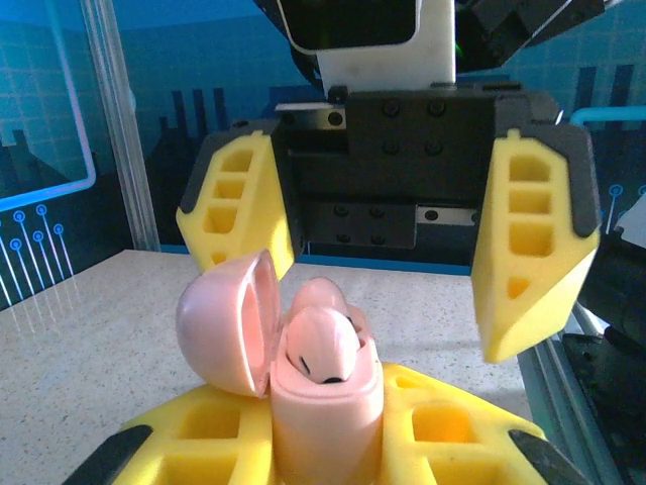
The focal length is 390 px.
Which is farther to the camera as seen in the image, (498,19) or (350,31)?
(498,19)

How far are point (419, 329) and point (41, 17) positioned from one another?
0.744 m

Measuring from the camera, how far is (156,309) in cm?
55.9

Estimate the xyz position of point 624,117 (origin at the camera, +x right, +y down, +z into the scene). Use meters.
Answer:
(0.417, -0.172, 0.538)

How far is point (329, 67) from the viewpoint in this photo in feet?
0.510

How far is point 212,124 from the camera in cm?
72.2

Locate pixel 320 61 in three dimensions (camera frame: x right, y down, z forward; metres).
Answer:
(-0.001, -0.072, 0.155)

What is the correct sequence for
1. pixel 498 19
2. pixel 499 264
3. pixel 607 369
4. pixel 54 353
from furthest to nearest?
pixel 54 353, pixel 607 369, pixel 498 19, pixel 499 264

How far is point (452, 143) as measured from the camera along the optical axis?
144 millimetres

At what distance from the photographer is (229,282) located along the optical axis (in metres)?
0.070

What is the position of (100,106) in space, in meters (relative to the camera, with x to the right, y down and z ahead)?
(-0.417, -0.254, 0.730)

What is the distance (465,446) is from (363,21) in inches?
4.65

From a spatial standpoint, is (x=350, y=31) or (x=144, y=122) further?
(x=144, y=122)

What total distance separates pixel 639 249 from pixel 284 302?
40.6cm

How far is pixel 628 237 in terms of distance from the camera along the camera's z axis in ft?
1.003

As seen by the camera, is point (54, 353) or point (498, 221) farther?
point (54, 353)

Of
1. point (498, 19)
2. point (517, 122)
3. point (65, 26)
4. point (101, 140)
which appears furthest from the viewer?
point (101, 140)

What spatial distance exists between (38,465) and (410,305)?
1.398ft

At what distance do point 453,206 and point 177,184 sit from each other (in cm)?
71.8

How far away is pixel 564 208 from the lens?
0.334ft

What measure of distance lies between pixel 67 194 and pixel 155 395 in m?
0.459

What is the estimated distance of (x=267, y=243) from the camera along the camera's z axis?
0.446 ft

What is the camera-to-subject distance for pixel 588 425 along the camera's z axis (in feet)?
1.091
